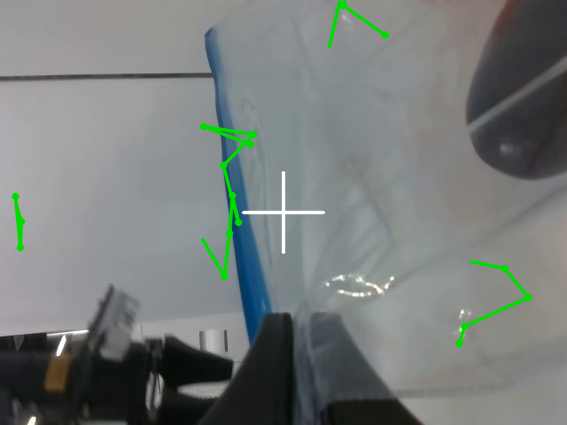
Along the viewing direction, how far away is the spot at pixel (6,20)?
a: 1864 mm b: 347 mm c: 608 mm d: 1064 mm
b: 347 mm
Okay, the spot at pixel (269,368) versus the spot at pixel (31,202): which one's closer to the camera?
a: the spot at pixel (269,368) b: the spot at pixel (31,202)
a: the spot at pixel (269,368)
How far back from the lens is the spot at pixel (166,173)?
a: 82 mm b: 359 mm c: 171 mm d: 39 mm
b: 359 mm
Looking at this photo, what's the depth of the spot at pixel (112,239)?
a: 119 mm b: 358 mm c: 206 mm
b: 358 mm
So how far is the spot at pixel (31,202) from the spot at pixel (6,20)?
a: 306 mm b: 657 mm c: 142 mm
c: 142 mm
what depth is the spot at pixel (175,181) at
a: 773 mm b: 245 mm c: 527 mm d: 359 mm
d: 359 mm
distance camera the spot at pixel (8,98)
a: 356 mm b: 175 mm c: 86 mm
a: 356 mm
